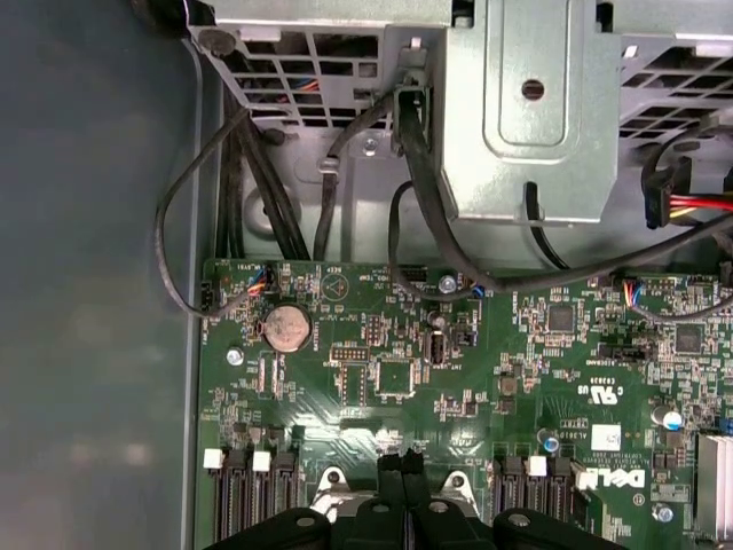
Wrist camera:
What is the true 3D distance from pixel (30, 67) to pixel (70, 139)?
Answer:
0.7 in
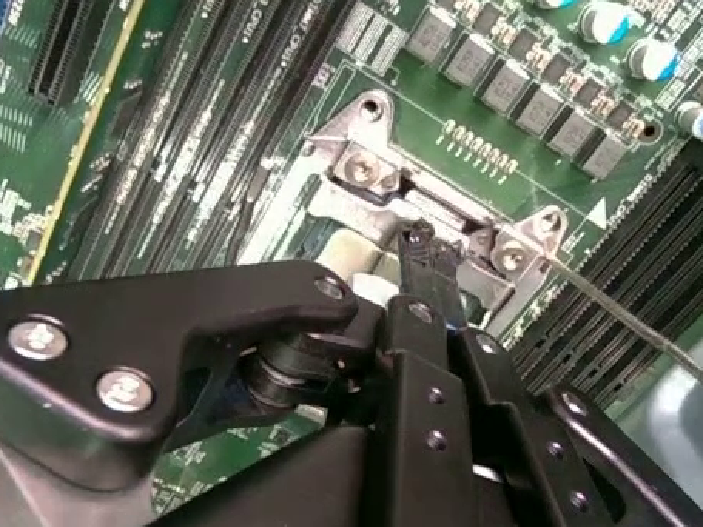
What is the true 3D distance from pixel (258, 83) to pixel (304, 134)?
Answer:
0.6 in
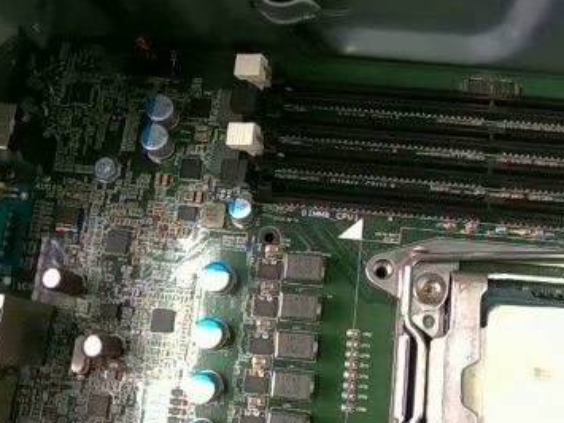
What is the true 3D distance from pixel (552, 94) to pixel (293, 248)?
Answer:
3.5 in
